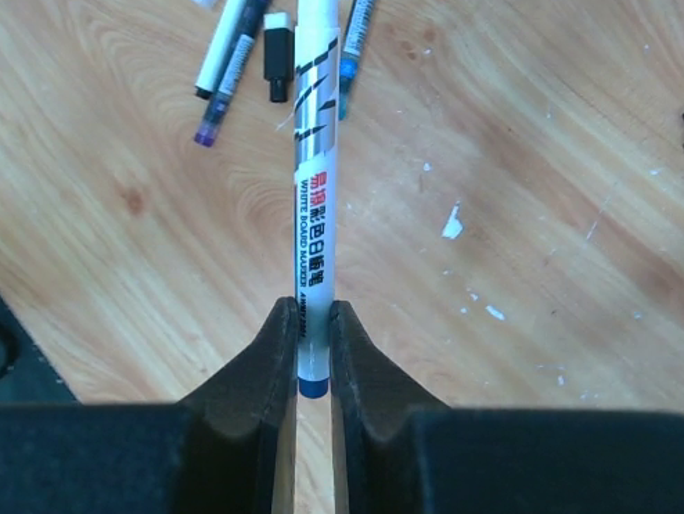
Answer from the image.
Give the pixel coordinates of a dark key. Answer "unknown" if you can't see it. unknown
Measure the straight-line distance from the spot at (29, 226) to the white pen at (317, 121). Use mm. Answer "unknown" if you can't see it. Approximately 272 millimeters
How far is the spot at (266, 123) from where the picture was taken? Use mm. Approximately 265 millimeters
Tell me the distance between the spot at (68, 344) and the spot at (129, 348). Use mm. Approximately 46 millimeters
